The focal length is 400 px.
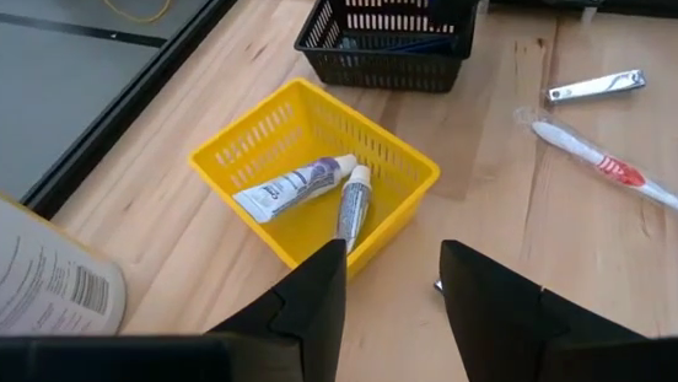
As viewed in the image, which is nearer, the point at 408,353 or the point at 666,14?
the point at 408,353

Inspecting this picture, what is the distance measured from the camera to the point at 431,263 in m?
0.280

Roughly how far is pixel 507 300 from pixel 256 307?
4.4 cm

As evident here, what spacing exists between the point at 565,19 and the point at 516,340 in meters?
0.446

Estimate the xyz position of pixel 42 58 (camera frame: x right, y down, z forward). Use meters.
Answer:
(-1.495, -0.670, 2.071)

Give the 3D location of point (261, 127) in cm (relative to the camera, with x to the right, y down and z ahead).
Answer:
(-6.2, -5.1, 32.4)

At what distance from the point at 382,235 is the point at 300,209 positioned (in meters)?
0.095

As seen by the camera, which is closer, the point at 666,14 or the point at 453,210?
the point at 453,210

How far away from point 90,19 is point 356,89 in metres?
2.429

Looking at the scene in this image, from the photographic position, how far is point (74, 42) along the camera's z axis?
2.108m

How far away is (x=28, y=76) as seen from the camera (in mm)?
1999

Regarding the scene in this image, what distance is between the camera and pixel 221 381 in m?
0.036

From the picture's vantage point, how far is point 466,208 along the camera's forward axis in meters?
0.299

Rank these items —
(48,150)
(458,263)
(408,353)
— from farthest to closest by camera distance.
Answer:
(48,150) > (408,353) > (458,263)

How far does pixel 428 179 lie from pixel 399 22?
0.778ft

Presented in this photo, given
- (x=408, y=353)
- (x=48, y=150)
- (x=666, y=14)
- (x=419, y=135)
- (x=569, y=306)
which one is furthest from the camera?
(x=48, y=150)

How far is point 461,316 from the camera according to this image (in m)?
0.088

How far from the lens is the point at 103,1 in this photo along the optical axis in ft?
7.540

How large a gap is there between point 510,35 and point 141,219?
1.293 feet

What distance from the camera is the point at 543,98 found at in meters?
0.346

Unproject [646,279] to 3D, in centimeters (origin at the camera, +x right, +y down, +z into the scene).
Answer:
(20.2, 5.8, 24.8)

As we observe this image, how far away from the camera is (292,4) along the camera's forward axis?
0.493 metres
